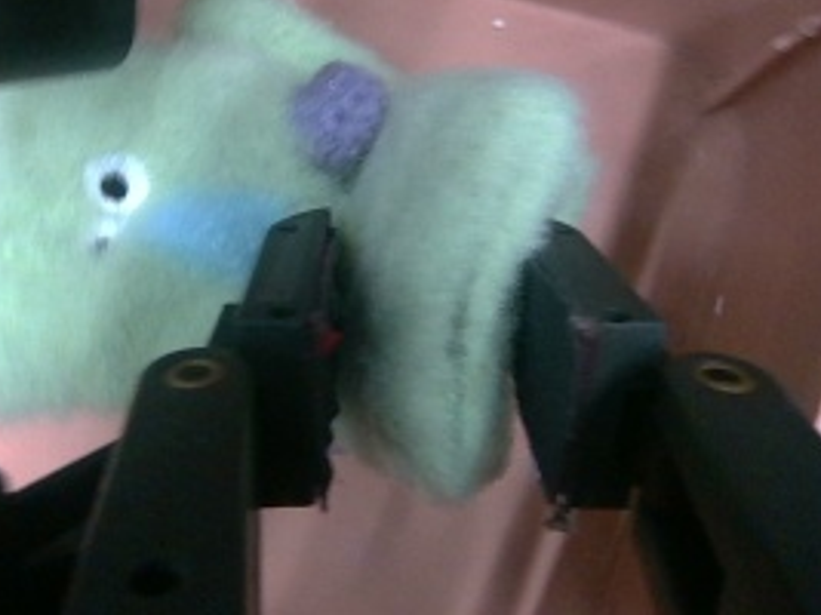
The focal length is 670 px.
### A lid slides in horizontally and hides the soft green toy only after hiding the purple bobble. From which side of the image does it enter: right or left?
Right.

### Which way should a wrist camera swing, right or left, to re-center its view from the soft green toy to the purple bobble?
Right.

